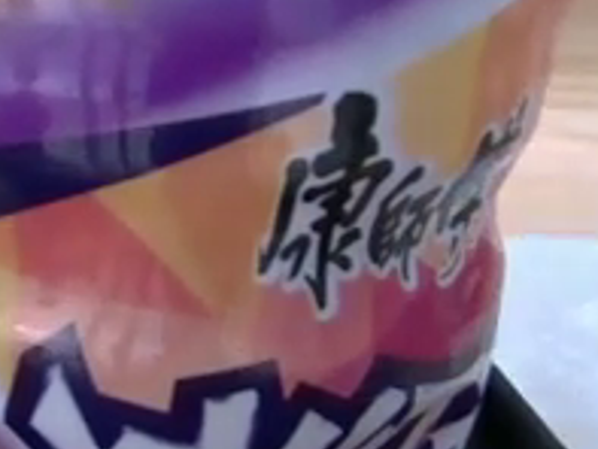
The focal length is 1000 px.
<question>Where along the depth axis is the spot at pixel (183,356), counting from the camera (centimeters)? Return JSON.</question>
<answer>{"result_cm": 6.7}</answer>
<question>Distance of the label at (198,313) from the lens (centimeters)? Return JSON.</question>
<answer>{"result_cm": 6.6}</answer>
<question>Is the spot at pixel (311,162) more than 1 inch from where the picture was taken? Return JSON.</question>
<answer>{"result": true}</answer>
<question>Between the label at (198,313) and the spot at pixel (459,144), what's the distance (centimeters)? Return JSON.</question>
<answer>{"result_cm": 2.1}</answer>
